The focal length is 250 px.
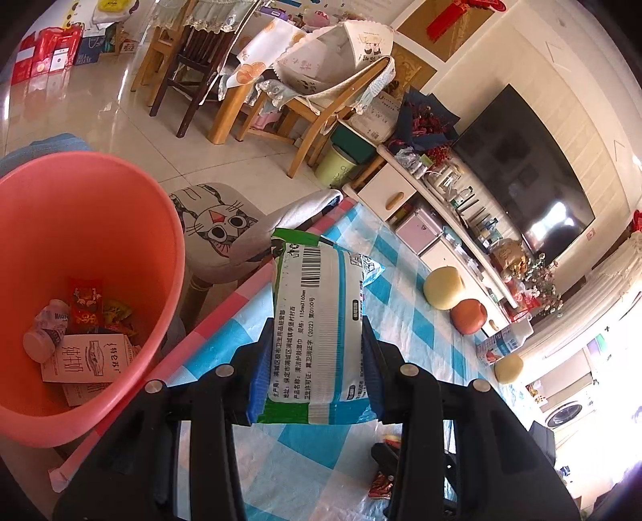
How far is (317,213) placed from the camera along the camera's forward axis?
0.346m

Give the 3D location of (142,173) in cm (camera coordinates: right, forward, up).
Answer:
(-14.2, 15.4, 7.2)

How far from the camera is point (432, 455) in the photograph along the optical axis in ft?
0.137

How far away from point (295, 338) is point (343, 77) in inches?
53.20

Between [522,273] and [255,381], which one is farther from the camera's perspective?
[522,273]

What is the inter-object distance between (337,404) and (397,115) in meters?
1.637

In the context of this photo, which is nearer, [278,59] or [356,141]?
[278,59]

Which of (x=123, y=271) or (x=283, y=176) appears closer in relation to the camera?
(x=123, y=271)

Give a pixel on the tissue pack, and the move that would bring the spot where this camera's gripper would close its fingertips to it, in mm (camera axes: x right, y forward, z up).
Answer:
(317, 317), offset (0, -16, 9)

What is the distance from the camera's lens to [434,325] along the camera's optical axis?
0.386 m

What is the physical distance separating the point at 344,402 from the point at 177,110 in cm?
178.8

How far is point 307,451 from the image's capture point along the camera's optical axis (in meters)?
0.150

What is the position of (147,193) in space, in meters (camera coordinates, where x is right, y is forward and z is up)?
(-0.135, 0.156, 0.055)

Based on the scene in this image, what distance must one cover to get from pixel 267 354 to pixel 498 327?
196.9 cm

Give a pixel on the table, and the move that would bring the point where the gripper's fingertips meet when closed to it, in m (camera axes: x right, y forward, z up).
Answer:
(405, 317), offset (0.133, 0.214, -0.048)

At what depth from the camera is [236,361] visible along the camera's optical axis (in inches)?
3.34

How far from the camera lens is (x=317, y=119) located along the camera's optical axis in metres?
1.160

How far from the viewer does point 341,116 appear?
1.385m

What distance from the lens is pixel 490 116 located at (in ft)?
3.577
